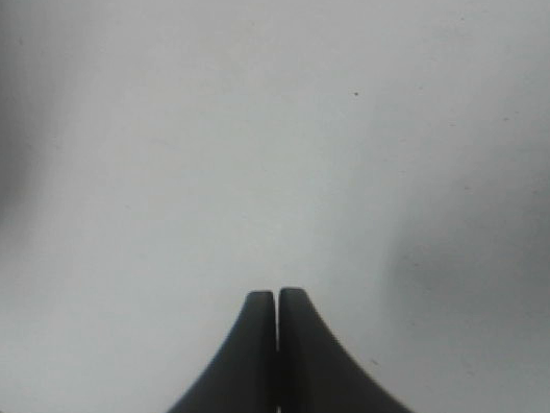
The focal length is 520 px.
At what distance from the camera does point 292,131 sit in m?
0.225

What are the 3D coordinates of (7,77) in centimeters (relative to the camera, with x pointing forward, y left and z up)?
(25.3, 13.1, 6.3)

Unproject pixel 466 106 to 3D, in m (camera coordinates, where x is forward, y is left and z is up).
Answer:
(0.212, -0.077, 0.040)

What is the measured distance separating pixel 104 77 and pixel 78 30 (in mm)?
27

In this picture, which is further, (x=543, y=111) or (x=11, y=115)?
(x=11, y=115)

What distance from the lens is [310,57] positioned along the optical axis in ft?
0.734

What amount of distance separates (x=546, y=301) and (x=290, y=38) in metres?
0.149

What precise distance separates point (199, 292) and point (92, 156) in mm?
82

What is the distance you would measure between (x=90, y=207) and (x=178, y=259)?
50 millimetres

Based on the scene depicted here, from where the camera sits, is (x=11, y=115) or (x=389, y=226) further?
(x=11, y=115)

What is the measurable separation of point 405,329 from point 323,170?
0.241ft

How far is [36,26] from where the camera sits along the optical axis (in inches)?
9.85

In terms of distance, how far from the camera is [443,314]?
21.4 centimetres

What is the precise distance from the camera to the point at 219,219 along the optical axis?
0.758 ft

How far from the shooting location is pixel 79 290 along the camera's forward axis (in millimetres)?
244

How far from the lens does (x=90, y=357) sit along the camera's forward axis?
242mm

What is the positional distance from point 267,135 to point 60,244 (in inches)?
4.37

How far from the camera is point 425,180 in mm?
215

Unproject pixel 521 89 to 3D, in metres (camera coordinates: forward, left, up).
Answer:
(0.208, -0.097, 0.046)

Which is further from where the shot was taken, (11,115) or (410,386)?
(11,115)

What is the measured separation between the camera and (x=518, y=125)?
208 millimetres
